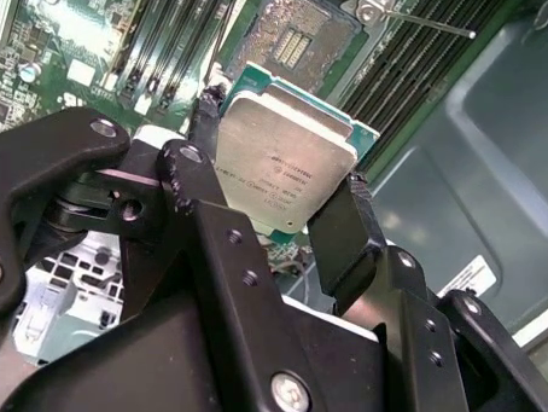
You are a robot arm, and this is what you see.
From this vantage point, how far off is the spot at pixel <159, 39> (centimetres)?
Maybe 24.6 cm.
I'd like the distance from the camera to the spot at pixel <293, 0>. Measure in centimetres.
Depth: 23.8 cm.
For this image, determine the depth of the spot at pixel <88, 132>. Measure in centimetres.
About 9.8 cm from the camera.
